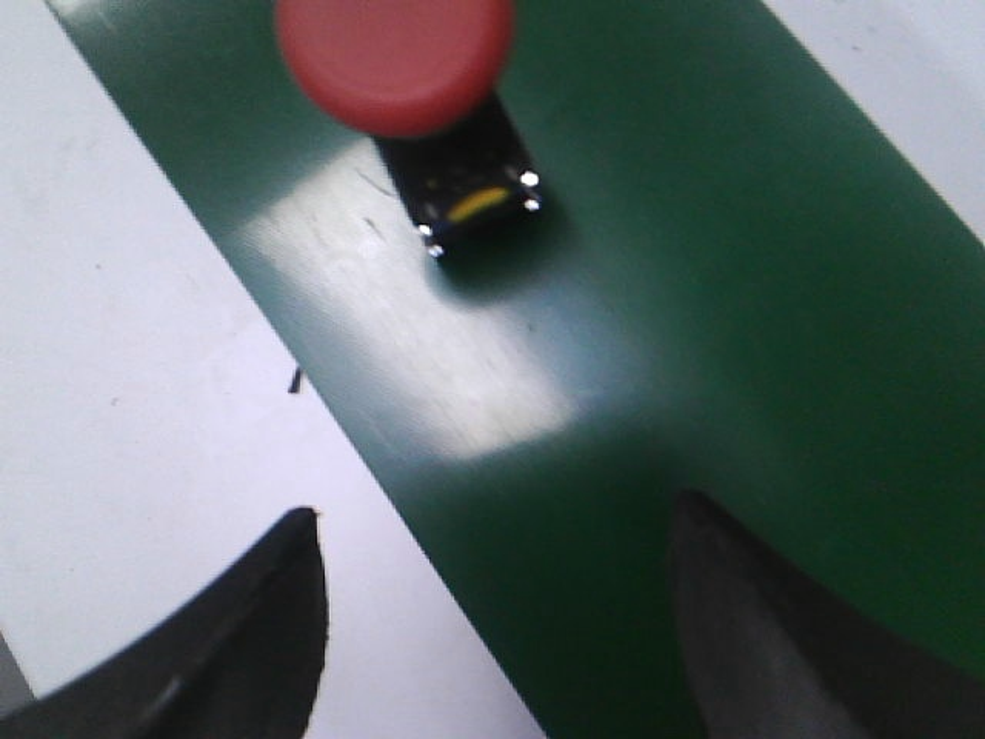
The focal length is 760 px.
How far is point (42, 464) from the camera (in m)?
0.267
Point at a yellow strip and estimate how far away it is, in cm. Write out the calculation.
Location: (473, 203)
Edges: (448, 216), (505, 189)
Size in the image = sqrt((505 - 448)^2 + (216 - 189)^2) = 63 px
Real size ≈ 1.3 cm
Distance = focal length * real size / size in the image = 760 * 1.3 / 63 = 15.7 cm
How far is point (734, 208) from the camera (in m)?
0.184
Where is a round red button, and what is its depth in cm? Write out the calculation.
Location: (397, 68)
Edges: (290, 68), (500, 68)
Size in the image = 500 - 290 = 210 px
Real size ≈ 2.6 cm
Distance = focal length * real size / size in the image = 760 * 2.6 / 210 = 9.4 cm
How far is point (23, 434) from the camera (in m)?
0.268
